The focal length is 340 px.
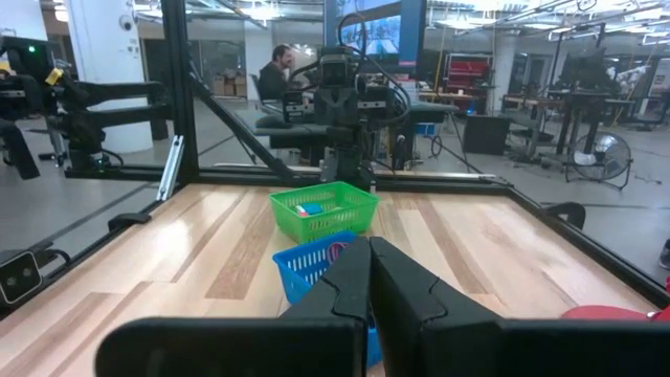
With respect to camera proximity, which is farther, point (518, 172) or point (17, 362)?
point (518, 172)

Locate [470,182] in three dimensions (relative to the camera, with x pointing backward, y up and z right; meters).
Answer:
(-0.802, 0.019, 0.319)

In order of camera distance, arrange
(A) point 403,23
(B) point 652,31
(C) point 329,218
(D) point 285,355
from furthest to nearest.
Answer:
(B) point 652,31
(A) point 403,23
(C) point 329,218
(D) point 285,355

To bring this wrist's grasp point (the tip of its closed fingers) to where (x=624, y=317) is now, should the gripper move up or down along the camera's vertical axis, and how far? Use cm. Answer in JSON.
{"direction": "down", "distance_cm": 10.9}

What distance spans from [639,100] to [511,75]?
120.5 cm

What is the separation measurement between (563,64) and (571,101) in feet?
1.289

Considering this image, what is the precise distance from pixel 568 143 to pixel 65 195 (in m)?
4.804

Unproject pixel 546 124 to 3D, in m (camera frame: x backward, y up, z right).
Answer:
(-3.711, 0.731, 2.323)

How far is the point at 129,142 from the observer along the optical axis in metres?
3.326

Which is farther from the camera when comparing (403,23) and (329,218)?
(403,23)

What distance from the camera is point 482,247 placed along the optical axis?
1.737ft

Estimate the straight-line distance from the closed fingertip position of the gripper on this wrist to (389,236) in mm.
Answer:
460

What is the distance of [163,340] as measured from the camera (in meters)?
0.036

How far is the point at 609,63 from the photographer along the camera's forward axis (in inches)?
133.04

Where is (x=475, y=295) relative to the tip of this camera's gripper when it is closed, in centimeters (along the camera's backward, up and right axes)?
(-30.1, -10.9, 15.9)

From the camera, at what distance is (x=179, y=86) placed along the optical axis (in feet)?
2.307

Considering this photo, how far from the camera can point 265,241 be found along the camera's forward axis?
1.730 ft

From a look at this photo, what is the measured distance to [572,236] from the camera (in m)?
0.556

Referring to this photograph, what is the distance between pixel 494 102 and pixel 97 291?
4156 millimetres

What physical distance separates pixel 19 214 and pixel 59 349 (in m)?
2.886

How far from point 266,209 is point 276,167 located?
0.507ft

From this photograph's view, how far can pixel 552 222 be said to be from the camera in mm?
608

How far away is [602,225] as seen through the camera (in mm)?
2496

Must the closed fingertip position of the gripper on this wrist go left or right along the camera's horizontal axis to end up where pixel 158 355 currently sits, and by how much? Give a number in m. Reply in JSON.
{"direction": "left", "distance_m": 0.030}

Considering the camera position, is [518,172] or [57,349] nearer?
[57,349]

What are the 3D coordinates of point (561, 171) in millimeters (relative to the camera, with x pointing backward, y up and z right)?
(-3652, 210, 2445)

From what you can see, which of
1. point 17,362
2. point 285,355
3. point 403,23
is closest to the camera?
point 285,355
